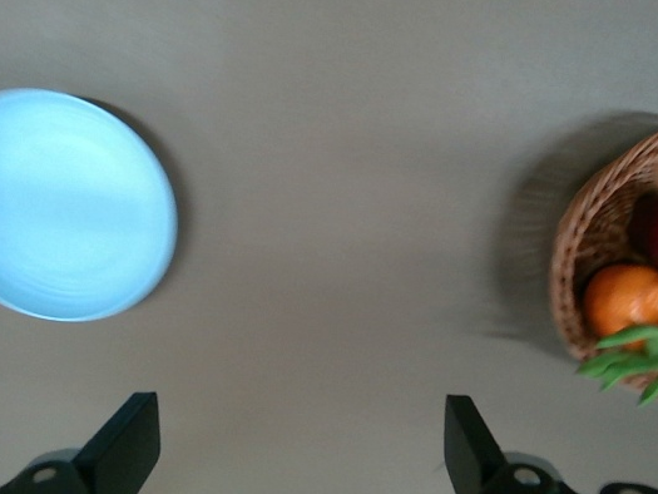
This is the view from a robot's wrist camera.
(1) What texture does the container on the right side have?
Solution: It has a woven texture.
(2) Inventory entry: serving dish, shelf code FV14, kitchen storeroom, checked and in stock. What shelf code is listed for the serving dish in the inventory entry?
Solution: FV14
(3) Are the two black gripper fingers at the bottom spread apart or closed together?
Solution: They are spread apart.
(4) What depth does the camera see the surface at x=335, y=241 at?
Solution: about 0.447 m
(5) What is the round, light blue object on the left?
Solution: It is a plate.
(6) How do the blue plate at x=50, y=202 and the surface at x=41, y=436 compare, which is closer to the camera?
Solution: the blue plate at x=50, y=202
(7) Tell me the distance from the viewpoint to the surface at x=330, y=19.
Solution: about 0.390 m
